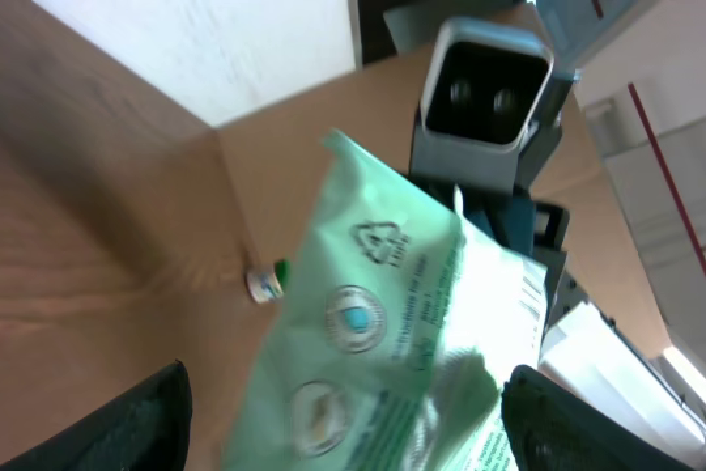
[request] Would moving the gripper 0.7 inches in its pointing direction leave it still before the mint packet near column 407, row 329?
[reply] no
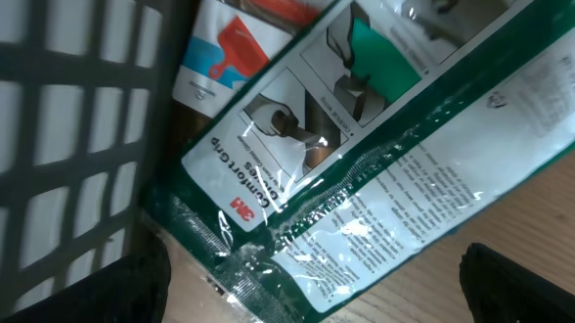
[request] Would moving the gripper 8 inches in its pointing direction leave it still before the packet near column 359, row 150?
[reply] no
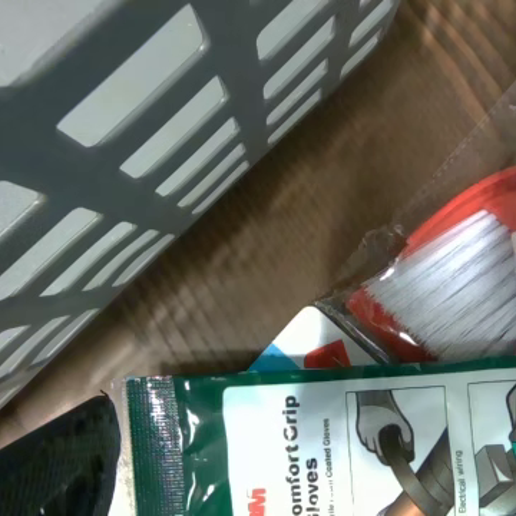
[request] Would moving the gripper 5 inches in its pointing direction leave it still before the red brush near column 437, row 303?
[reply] no
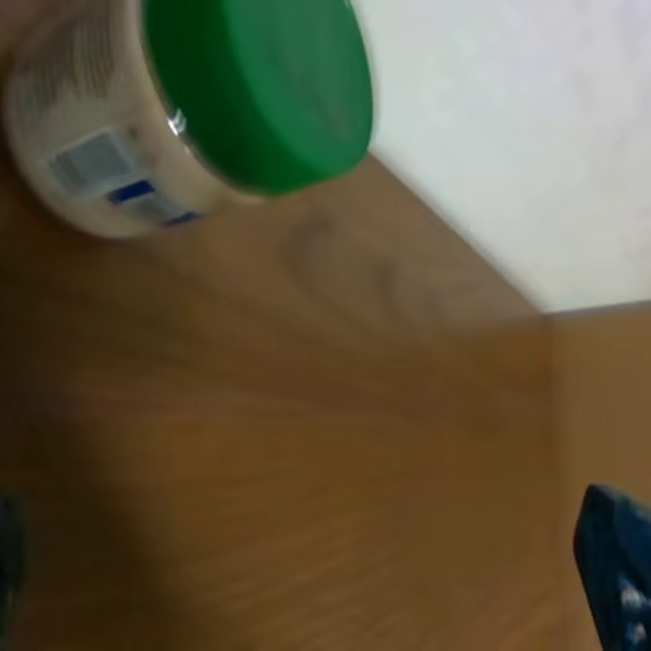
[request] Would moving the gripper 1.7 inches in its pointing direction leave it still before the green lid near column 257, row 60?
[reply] yes
